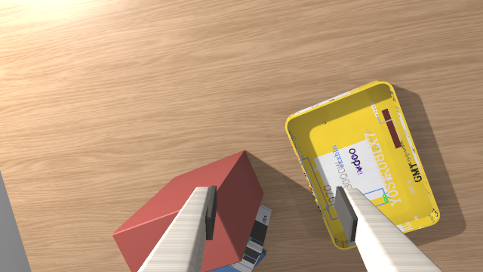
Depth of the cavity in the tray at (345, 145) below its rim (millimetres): 15
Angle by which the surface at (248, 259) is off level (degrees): 0
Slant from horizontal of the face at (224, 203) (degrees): 90
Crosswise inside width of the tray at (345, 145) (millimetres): 99
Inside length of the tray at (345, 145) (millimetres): 141
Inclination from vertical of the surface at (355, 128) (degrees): 90
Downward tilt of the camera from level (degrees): 73
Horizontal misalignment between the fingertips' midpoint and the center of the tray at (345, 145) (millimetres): 87
